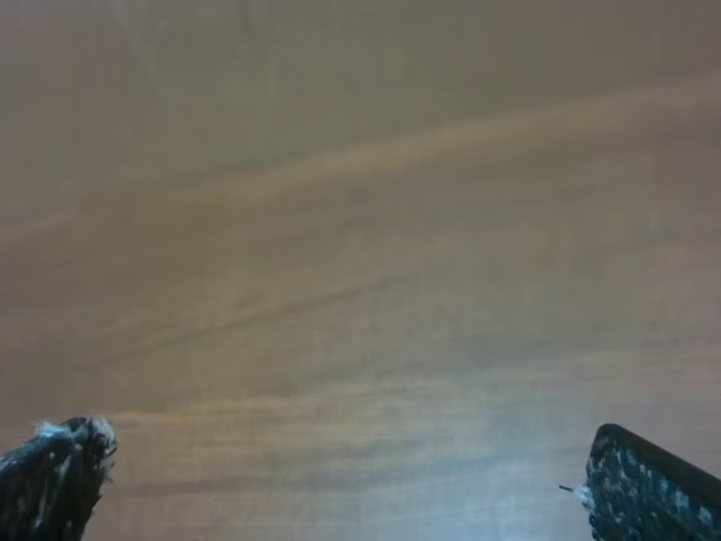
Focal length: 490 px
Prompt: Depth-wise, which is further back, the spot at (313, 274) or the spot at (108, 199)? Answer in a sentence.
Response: The spot at (108, 199) is farther.

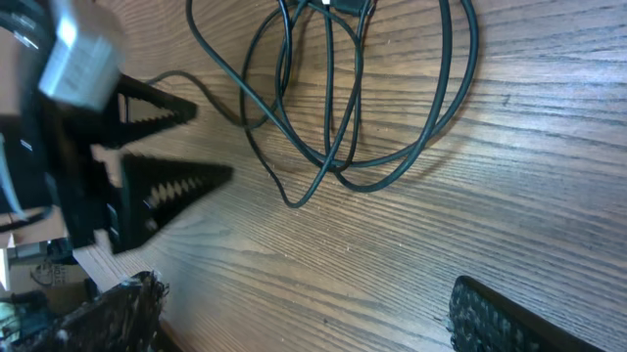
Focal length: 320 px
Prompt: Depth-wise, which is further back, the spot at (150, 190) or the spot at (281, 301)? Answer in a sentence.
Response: The spot at (281, 301) is farther.

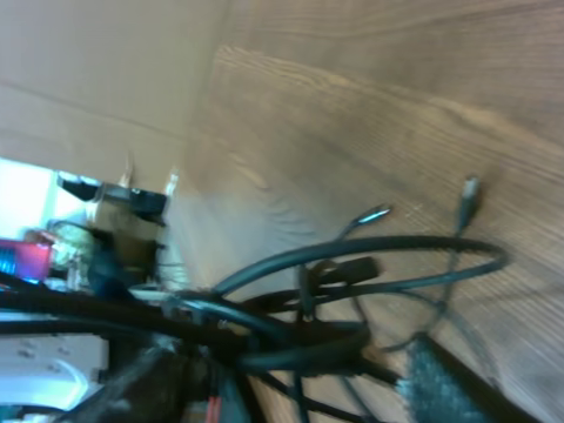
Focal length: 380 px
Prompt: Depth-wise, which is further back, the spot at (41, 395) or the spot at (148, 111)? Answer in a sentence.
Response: The spot at (148, 111) is farther.

